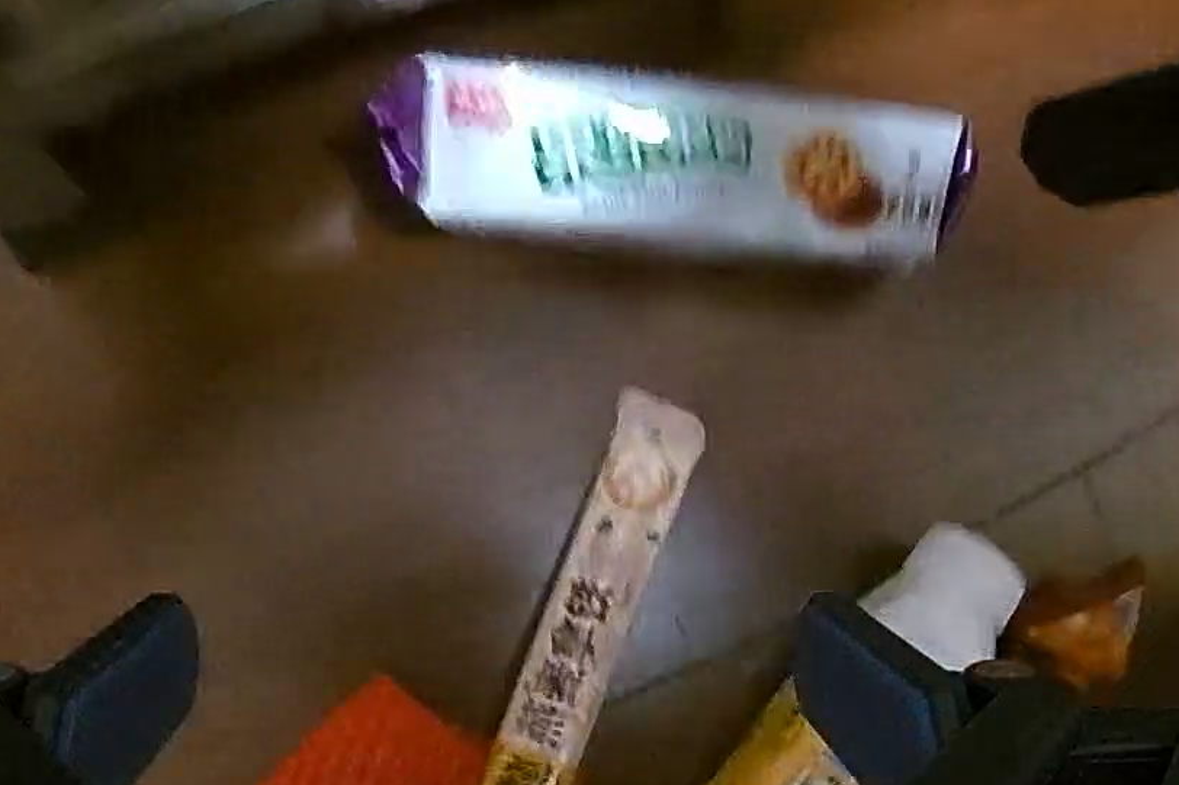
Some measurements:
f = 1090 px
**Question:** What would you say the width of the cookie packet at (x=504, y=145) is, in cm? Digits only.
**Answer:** 5.0

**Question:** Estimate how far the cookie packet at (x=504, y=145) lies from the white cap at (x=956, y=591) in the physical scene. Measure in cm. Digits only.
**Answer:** 18.9

